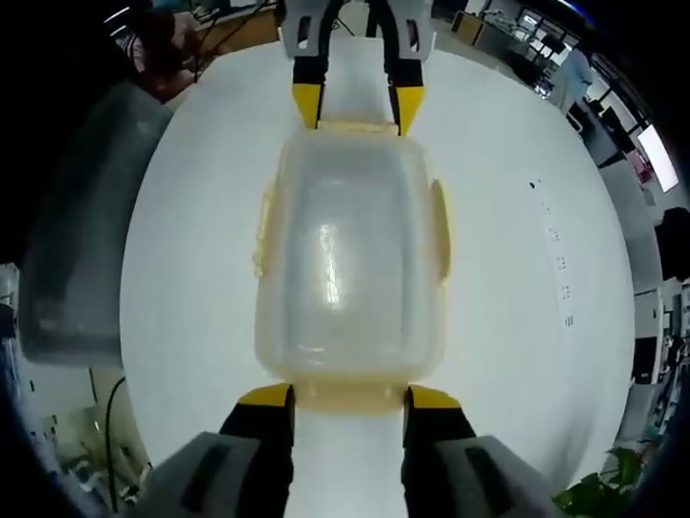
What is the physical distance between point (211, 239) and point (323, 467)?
0.254 meters

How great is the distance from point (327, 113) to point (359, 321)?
260mm

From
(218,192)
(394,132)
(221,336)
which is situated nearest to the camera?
(394,132)

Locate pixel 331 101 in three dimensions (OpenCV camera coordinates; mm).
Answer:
(-21, -244, 249)

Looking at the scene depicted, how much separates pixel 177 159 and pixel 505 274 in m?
0.446

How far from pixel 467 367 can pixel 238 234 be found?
0.260 meters

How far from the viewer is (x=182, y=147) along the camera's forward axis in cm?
22.5

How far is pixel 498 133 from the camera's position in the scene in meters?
0.267

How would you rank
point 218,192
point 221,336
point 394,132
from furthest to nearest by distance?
1. point 218,192
2. point 221,336
3. point 394,132

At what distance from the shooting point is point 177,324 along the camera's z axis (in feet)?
0.588

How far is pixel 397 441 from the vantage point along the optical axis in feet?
0.557

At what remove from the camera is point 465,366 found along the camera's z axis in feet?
0.617

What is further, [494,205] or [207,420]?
[494,205]

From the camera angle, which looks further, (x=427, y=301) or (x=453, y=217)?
(x=453, y=217)

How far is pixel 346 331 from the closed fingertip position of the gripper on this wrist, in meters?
0.036

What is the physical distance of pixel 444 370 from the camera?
187mm

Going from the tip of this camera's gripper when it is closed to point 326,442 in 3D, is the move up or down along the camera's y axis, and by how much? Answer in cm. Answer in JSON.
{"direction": "down", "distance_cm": 9.8}

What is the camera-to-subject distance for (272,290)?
0.170m

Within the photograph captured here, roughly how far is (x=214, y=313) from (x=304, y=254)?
105 mm

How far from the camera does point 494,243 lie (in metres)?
0.217

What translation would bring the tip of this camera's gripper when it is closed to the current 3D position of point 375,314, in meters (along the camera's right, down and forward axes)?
(0.010, -0.027, 0.036)

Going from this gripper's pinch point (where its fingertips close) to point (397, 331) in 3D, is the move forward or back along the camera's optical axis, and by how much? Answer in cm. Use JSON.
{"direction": "forward", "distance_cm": 3.2}

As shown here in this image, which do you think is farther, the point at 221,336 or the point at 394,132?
the point at 221,336

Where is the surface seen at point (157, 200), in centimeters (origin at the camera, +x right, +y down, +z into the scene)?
(-24.4, -9.8, 20.6)

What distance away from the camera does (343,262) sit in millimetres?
175

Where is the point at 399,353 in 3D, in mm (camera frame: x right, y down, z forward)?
(39, 57, 156)

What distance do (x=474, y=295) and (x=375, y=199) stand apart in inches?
5.38
